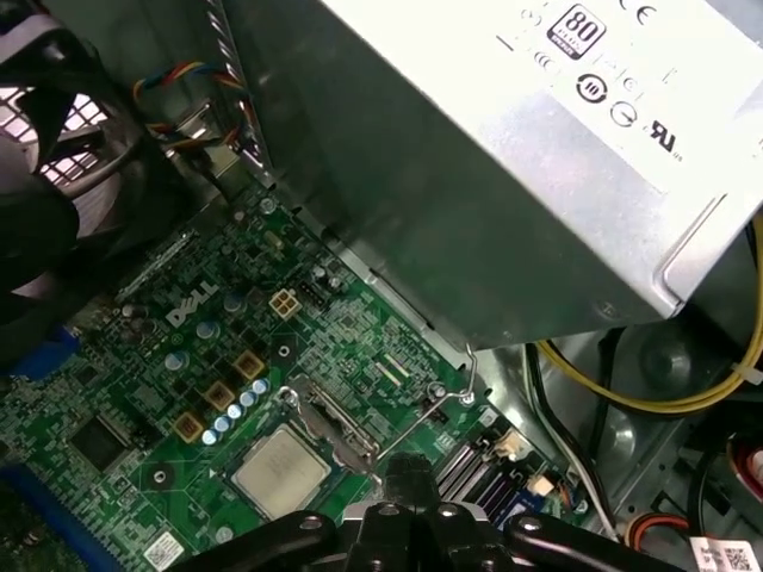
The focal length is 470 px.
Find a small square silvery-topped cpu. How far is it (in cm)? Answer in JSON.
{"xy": [283, 471], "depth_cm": 20.3}
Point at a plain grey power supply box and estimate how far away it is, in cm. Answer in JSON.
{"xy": [477, 180], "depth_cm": 10.1}
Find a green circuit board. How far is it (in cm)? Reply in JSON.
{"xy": [143, 393], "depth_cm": 20.9}
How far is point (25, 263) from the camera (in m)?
0.127
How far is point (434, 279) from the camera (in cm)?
17.5
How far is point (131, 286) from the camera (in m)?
0.216
